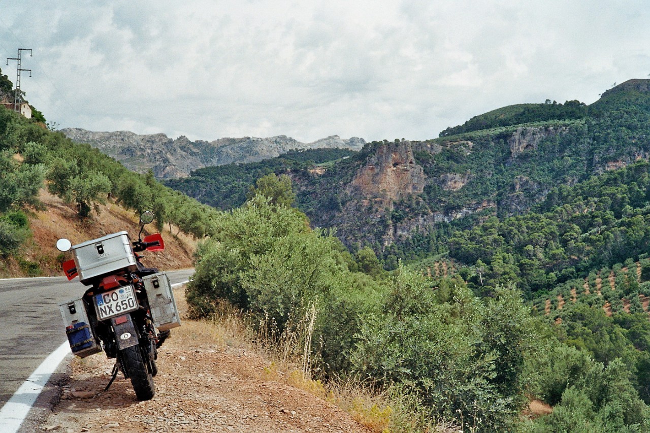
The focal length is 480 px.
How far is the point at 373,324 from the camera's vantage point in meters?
12.9

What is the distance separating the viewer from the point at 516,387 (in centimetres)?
1750

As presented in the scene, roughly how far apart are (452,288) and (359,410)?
63.4 meters

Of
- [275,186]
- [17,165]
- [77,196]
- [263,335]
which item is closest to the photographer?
[263,335]

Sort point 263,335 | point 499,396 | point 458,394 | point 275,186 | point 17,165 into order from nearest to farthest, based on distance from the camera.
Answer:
point 263,335
point 458,394
point 499,396
point 17,165
point 275,186

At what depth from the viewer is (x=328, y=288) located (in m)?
13.6

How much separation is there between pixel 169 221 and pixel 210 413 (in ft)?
152

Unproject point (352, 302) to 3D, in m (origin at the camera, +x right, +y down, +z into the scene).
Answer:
(0.78, 2.42, 13.66)

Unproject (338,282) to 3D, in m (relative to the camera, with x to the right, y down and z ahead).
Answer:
(0.40, 1.97, 14.43)

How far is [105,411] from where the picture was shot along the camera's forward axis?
462 cm

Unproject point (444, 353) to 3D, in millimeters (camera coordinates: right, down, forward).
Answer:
(3305, 3775, 13367)

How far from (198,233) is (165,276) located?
154 ft

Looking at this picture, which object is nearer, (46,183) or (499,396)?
(499,396)

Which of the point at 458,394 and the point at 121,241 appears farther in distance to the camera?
the point at 458,394

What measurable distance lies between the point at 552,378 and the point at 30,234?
36002 millimetres

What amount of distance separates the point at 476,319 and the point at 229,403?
49.1ft

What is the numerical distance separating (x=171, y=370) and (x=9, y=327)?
14.5 ft

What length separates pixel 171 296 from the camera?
17.4ft

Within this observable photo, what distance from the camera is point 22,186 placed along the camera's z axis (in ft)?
87.3

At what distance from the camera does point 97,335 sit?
5016 mm

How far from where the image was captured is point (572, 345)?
5184 cm

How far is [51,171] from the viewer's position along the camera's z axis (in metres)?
32.5

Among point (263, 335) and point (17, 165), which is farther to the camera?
point (17, 165)
